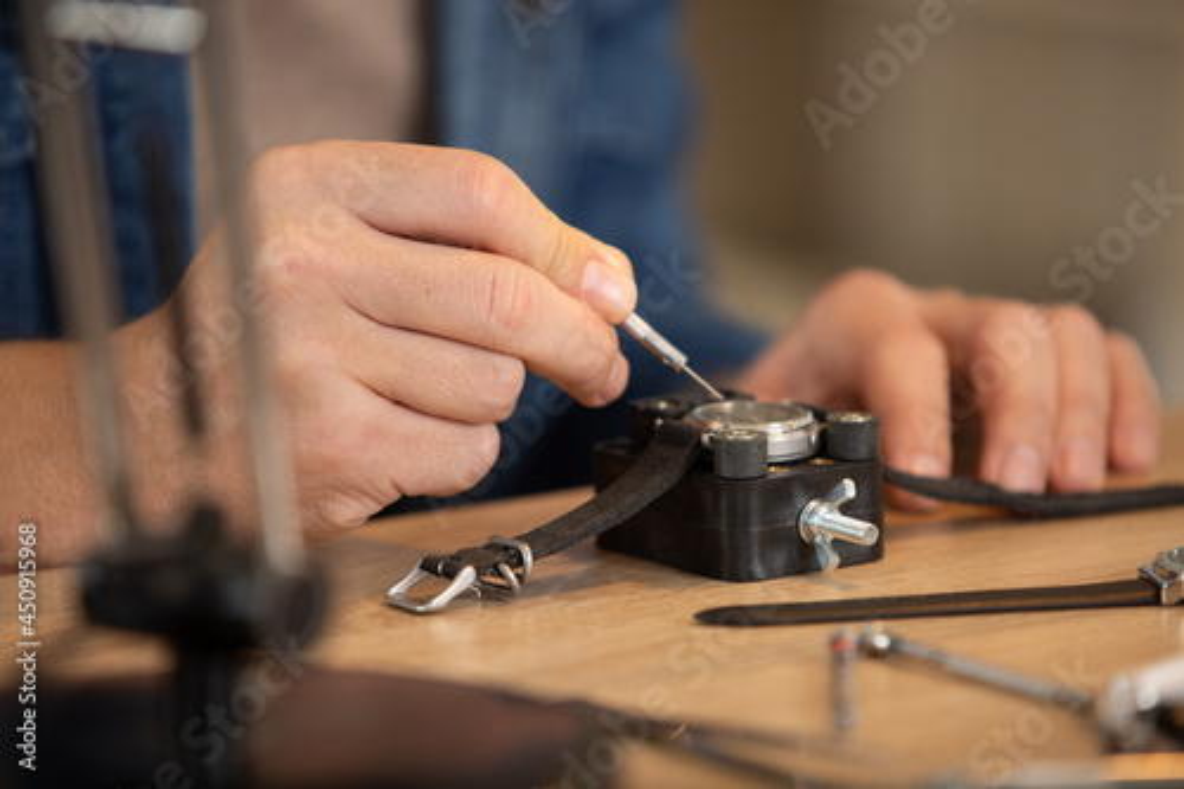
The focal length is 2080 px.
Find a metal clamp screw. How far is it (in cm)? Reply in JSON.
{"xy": [834, 524], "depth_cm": 46.4}
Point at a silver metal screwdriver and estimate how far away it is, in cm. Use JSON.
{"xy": [664, 349], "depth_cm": 51.0}
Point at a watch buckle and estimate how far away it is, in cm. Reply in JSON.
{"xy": [429, 603], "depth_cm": 45.2}
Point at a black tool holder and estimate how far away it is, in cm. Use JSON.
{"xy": [751, 498], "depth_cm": 46.1}
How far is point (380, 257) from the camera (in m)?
0.486
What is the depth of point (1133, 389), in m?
0.611
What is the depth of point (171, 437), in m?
0.521
